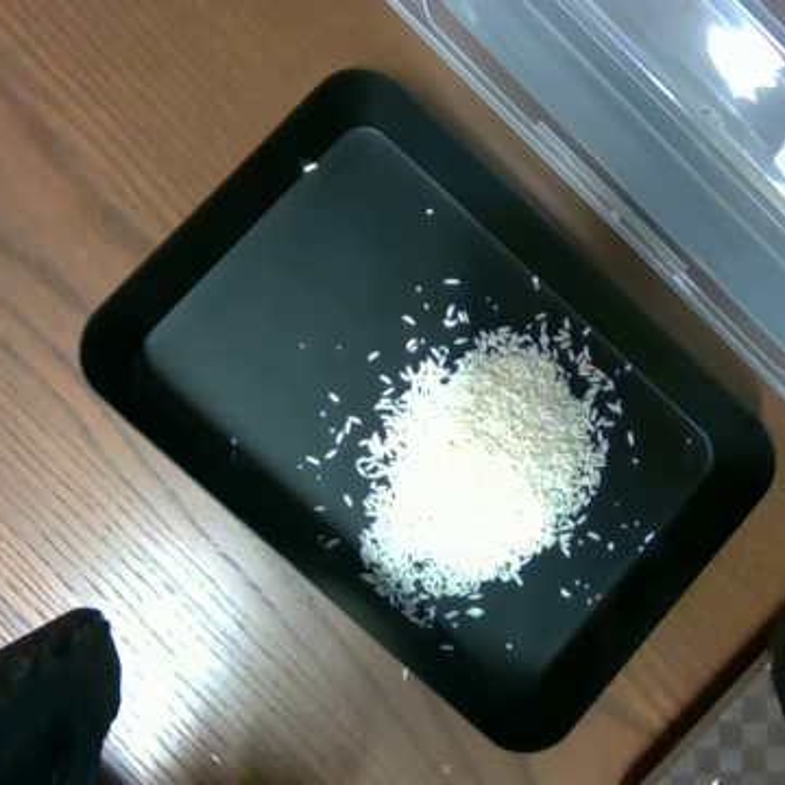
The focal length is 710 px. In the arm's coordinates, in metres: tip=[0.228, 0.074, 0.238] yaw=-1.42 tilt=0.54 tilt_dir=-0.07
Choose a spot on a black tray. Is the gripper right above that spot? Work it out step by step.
Black tray: pixel (360, 214)
Where the gripper would land: (371, 497)
Gap right in the picture ~ -0.007 m
Gap up in the picture ~ 0.138 m
Picture right, in the arm's axes = (cos(yaw), sin(yaw)) = (cos(-1.42), sin(-1.42)) = (0.150, -0.989)
Picture up, in the arm's axes = (-sin(yaw), cos(yaw)) = (0.989, 0.150)
Move = gap right * picture right + gap up * picture up = -0.007 * (0.150, -0.989) + 0.138 * (0.989, 0.150) = (0.135, 0.028) m
New position = tip + move = (0.228, 0.074) + (0.135, 0.028) = (0.363, 0.102) m
Length of the move = sqrt(0.135**2 + 0.028**2) = 0.138 m
Lined up (within 0.02 m)? 0.138 >= 0.02, so no
